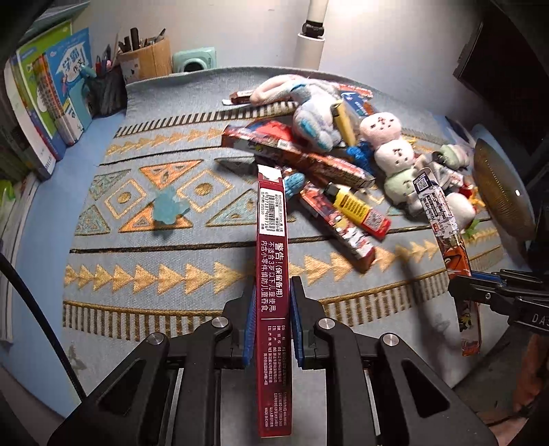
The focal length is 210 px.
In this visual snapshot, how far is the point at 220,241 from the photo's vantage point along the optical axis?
194 millimetres

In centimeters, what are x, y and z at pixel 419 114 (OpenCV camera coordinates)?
(37.7, -29.7, 38.4)

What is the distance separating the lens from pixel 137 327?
0.485 ft

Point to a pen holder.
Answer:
[144, 58]

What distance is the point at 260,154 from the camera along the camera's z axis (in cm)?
22.8

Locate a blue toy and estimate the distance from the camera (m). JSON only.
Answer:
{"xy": [168, 208], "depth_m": 0.203}

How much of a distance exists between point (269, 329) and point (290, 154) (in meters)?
0.179

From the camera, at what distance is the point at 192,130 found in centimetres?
25.9

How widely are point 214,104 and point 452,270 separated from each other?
37.9cm

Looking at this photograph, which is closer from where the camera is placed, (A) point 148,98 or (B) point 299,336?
(B) point 299,336

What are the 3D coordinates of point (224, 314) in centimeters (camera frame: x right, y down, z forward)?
(-2.2, 3.8, 8.7)

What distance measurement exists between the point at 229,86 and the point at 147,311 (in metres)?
0.348

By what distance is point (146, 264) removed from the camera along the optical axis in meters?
0.175

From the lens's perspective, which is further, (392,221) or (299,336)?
(392,221)

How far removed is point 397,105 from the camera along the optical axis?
371 mm

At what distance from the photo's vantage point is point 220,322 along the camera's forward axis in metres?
0.078

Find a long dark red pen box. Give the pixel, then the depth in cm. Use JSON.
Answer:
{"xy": [273, 240], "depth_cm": 12.2}

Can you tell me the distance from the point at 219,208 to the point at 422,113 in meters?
0.572

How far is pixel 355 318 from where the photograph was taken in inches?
6.79

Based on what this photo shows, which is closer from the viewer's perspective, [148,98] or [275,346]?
[275,346]

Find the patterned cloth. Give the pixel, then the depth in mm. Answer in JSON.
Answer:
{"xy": [137, 274], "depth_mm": 169}
